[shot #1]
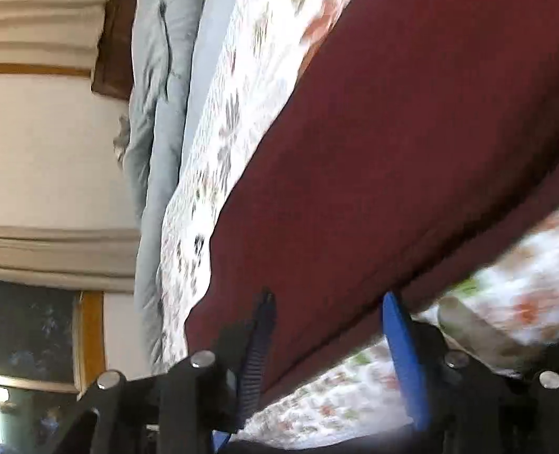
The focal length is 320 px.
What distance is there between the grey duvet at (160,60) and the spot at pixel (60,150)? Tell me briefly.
That's roughly 1.4 m.
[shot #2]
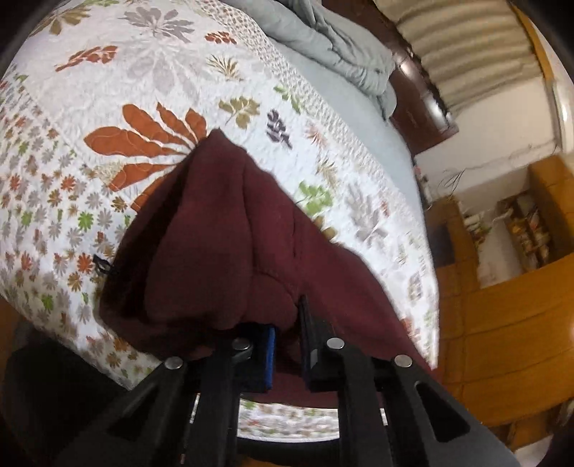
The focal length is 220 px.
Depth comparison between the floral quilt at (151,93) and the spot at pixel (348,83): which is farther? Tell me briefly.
I think the spot at pixel (348,83).
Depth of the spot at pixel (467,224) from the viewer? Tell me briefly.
Roughly 1.8 m.
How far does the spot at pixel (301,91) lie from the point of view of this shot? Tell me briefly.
Depth: 0.5 m.
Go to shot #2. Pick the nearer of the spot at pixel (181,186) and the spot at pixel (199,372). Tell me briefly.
I'd say the spot at pixel (199,372).
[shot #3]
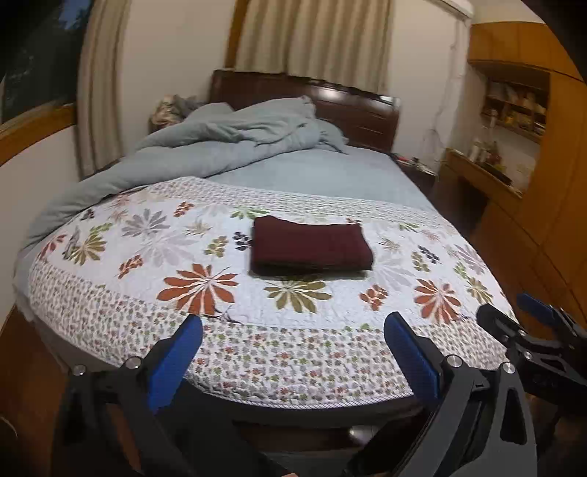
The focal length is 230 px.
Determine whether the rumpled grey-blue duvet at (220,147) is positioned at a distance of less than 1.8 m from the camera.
Yes
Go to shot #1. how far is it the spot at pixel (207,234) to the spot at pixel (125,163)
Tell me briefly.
Somewhere around 1.0 m.
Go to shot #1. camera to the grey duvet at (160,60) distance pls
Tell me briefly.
Approximately 1.2 m.
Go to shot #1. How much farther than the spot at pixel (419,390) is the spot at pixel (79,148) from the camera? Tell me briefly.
The spot at pixel (79,148) is 2.0 m farther back.
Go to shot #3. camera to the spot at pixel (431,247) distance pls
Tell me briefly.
0.7 m or so.
